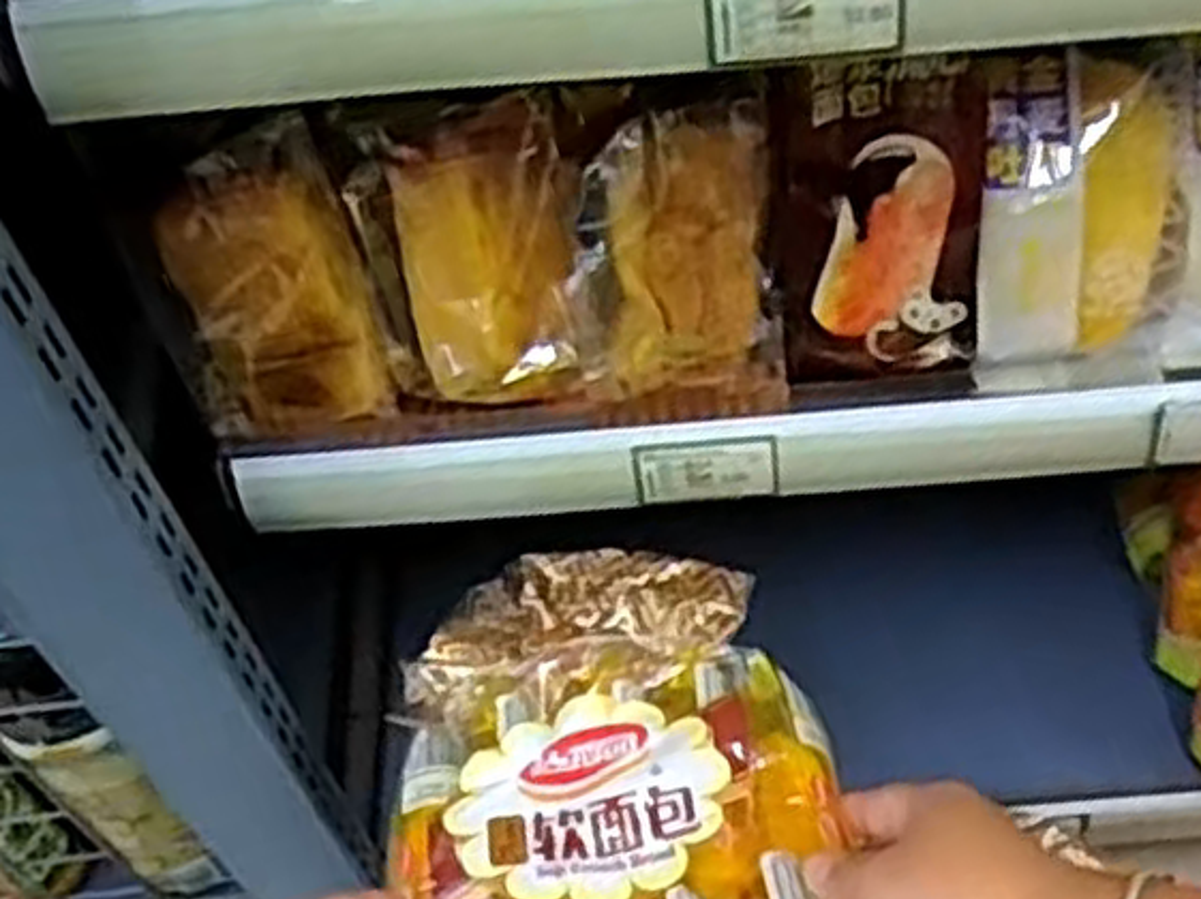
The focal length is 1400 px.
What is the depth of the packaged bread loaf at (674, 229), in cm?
56.3
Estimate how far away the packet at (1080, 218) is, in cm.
57.6
